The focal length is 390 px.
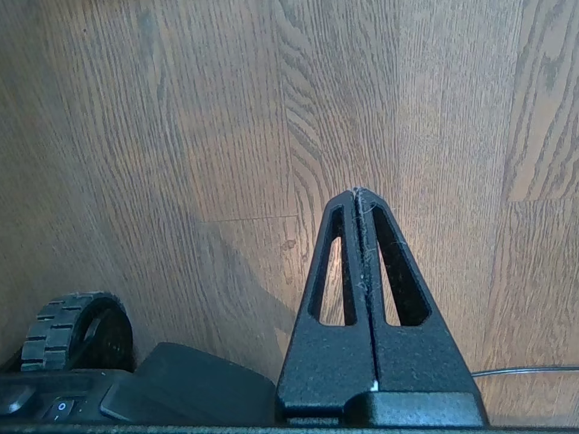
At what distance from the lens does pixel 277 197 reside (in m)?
0.475

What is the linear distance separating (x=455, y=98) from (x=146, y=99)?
13.36 inches

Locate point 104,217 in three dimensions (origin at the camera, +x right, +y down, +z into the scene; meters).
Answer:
(-0.232, 0.002, 0.510)

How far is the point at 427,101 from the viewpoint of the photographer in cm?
41.0

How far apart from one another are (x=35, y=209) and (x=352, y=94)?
1.365 ft

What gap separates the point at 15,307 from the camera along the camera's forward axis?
22.83 inches

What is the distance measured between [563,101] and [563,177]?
0.287 ft

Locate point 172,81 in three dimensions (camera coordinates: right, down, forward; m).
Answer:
(-0.127, -0.147, 0.434)

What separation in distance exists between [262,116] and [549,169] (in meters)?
0.335

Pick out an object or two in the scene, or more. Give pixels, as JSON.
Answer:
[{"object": "thin cable", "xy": [573, 369]}]

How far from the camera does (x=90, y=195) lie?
499mm

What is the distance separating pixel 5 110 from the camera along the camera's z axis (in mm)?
466

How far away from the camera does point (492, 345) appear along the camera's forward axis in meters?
0.521

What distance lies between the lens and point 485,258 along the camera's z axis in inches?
18.57

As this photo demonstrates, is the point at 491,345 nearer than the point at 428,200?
No

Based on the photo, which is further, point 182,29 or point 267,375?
point 267,375

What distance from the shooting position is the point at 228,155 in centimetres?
46.1

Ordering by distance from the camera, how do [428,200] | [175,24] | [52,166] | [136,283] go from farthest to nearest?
[136,283] → [52,166] → [428,200] → [175,24]
